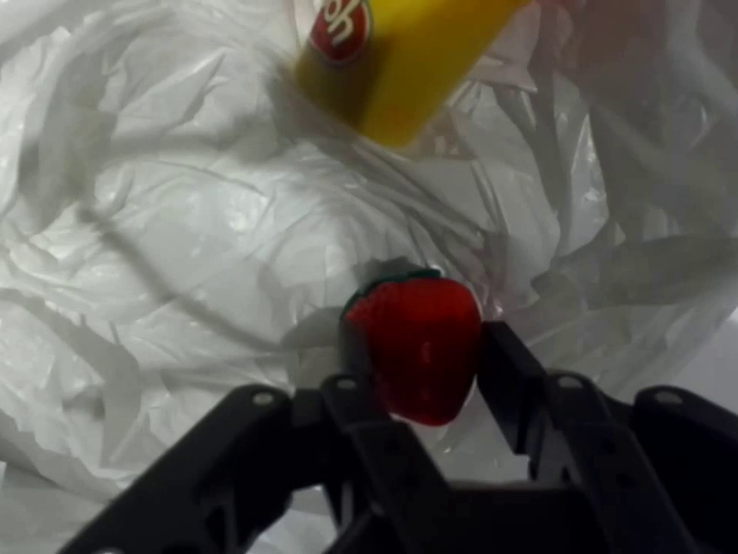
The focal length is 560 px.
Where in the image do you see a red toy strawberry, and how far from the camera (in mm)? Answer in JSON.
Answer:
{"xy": [424, 307], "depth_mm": 154}

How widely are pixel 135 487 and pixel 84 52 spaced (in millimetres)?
116

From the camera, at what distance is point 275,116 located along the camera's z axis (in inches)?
6.36

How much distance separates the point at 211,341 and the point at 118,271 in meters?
0.038

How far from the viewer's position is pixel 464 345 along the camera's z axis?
156mm

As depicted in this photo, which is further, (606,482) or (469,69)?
(469,69)

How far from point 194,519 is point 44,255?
0.401 feet

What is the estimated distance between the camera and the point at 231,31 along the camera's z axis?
0.486 feet

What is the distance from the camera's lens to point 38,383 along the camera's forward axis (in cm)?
18.1

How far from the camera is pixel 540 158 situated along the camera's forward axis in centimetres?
17.0

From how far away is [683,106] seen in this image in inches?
5.96

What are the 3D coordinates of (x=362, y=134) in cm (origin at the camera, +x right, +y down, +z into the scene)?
(-0.2, -3.9, 15.4)

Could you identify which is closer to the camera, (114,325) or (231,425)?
(231,425)

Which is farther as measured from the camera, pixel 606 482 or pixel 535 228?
pixel 535 228

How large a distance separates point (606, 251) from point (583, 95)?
0.155 feet

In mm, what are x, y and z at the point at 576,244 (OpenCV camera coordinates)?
(62, -10, 177)

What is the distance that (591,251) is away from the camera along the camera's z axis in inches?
7.01

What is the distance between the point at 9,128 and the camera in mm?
154
